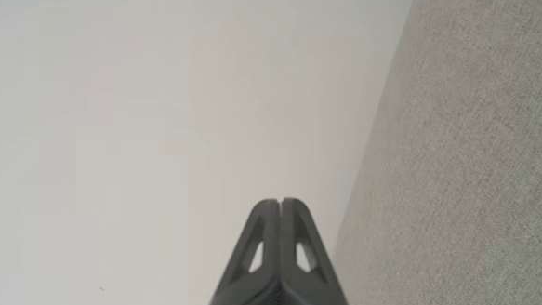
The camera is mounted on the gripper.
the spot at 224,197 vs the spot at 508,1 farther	the spot at 224,197
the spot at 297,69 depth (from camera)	62.5 cm
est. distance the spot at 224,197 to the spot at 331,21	32.2 cm
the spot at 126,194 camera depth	72.3 cm
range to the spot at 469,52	25.0 cm
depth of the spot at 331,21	59.0 cm
